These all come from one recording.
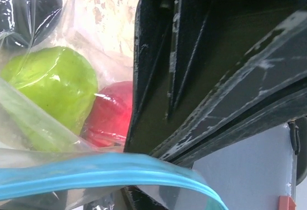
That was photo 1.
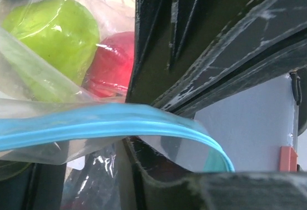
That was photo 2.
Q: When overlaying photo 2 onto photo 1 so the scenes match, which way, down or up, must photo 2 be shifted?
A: down
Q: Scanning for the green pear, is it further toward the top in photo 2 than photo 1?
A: yes
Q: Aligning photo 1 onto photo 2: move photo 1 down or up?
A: up
